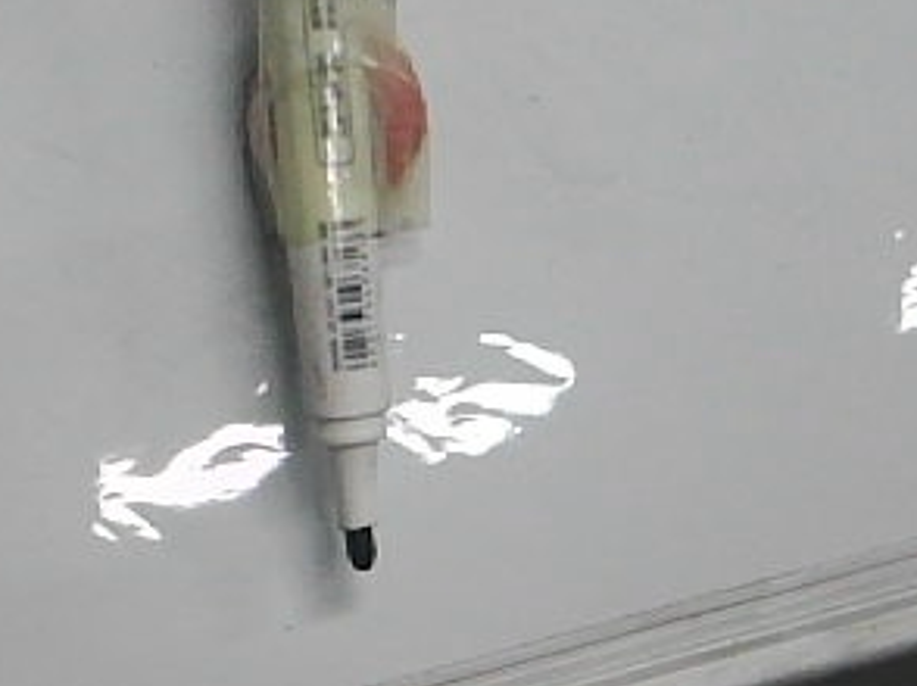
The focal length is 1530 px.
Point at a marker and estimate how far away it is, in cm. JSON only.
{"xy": [319, 107], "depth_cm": 23.7}
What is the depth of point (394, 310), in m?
0.268
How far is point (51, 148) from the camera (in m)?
0.256
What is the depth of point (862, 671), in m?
0.284
